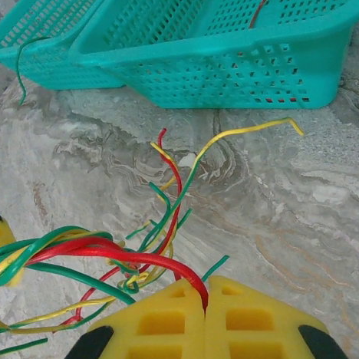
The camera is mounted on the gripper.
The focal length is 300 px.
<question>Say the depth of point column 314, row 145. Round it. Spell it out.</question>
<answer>twenty-four centimetres</answer>
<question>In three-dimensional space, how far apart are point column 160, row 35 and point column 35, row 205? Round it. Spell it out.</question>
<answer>twenty-six centimetres</answer>
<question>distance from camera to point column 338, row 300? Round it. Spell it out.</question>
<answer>eighteen centimetres</answer>
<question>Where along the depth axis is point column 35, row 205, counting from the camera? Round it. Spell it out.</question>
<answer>thirty-eight centimetres</answer>
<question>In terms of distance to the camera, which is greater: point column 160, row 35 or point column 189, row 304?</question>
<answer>point column 160, row 35</answer>
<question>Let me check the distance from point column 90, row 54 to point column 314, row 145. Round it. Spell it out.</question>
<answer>twenty-one centimetres</answer>
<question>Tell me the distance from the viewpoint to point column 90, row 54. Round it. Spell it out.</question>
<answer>twenty-seven centimetres</answer>
